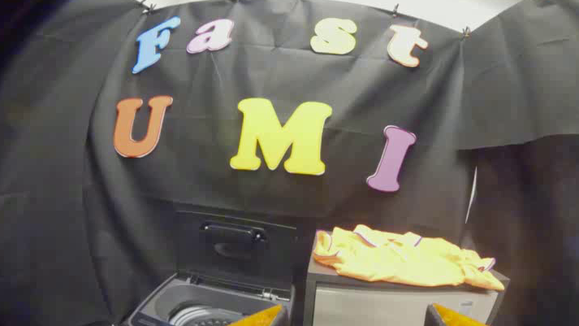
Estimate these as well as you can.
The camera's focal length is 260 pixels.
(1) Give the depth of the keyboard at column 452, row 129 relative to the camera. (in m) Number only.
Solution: No keyboard in view.
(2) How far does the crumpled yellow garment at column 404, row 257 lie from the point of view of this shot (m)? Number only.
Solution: 0.426
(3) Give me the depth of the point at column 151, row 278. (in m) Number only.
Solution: 1.037
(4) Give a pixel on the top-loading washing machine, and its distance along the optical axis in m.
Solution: column 192, row 318, 0.580 metres
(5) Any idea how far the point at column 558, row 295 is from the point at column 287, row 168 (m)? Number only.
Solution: 1.020
